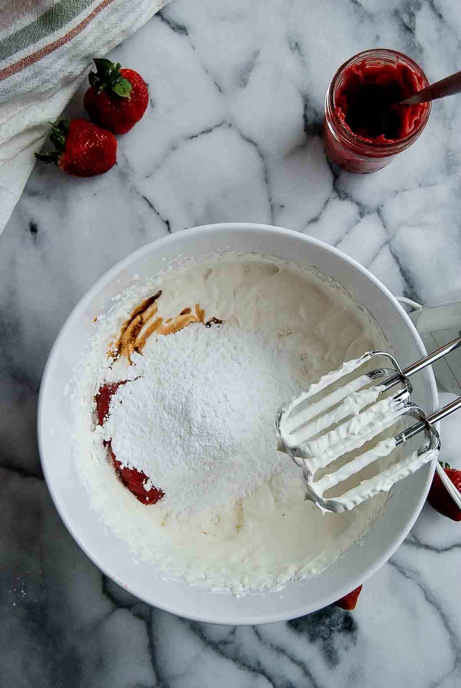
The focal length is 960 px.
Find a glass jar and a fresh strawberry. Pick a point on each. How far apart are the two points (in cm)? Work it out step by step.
Glass jar: pixel (358, 144), depth ≈ 62.2 cm
Fresh strawberry: pixel (81, 148), depth ≈ 63.5 cm
Gap across the image ≈ 18.1 cm
Depth gap = 63.5 - 62.2 = 1.3 cm
Total distance = √(gap across the image² + depth gap²) = √(18.1² + 1.3²) = 18.1 cm
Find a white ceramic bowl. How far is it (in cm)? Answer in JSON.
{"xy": [120, 551], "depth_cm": 61.6}
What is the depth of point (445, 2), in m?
0.682
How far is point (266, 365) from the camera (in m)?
0.651
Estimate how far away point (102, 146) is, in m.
0.638
